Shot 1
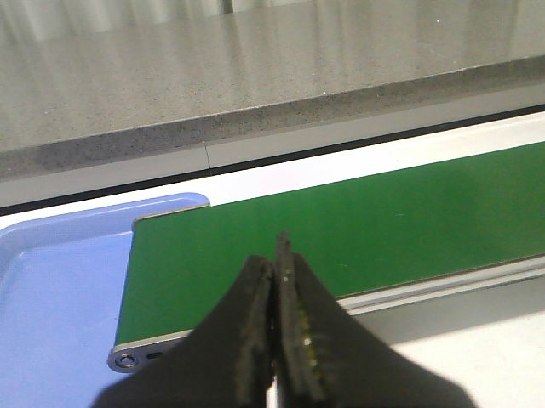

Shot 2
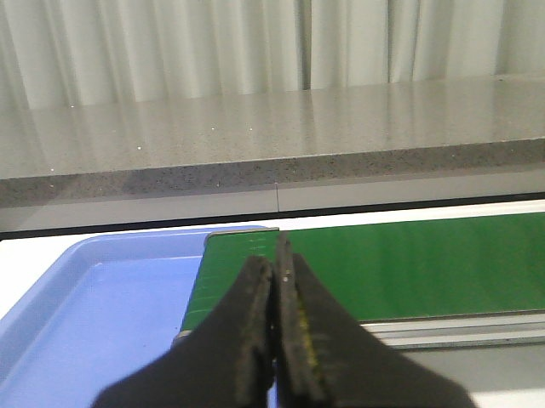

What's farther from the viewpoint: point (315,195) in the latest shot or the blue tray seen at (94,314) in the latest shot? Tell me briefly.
Point (315,195) in the latest shot lies farther out.

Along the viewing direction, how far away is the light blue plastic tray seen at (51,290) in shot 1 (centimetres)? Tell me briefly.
Approximately 44.7 centimetres.

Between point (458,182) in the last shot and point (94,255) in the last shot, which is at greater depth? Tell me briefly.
That's point (458,182) in the last shot.

